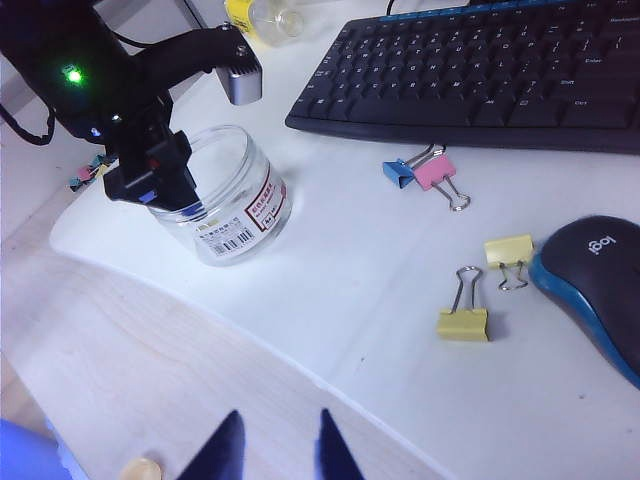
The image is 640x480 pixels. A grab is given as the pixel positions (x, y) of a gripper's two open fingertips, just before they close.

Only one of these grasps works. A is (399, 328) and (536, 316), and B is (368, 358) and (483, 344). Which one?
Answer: A

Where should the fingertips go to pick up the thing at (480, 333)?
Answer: [[443, 375], [482, 281]]

